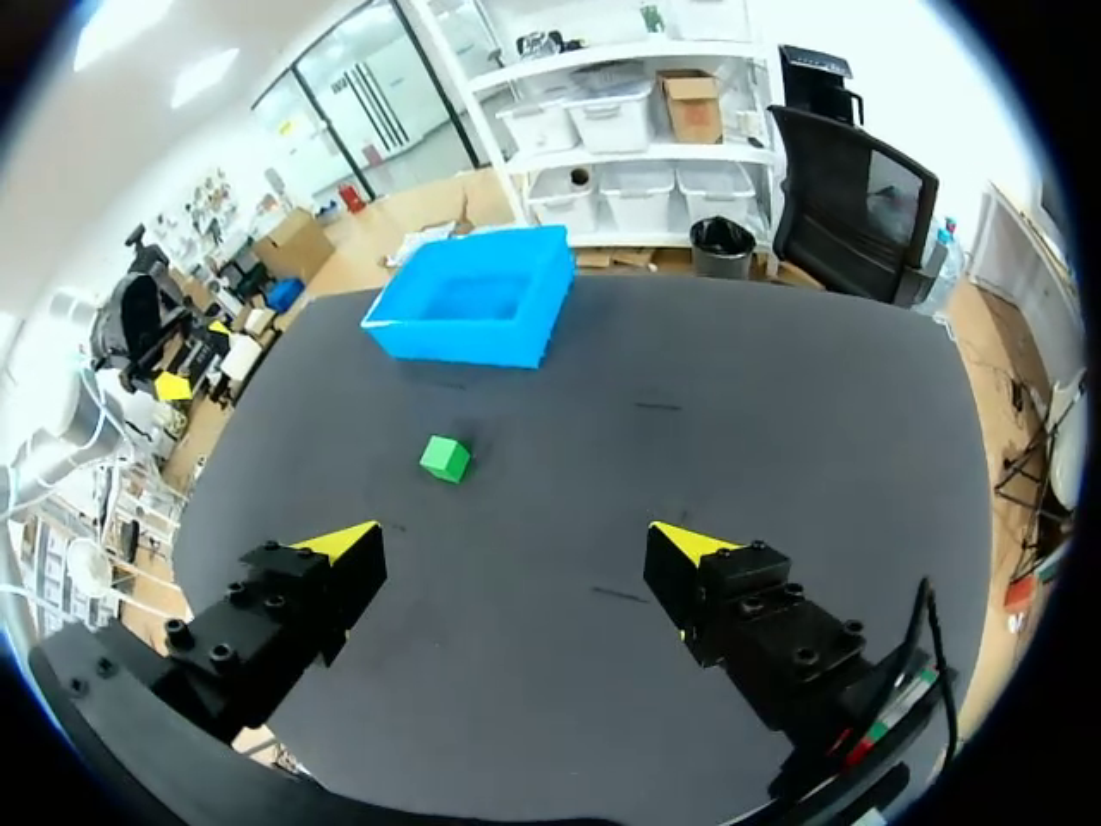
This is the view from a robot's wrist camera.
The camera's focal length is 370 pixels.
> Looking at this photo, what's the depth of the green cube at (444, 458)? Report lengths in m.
0.307 m
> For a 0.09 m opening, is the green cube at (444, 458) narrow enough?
Yes
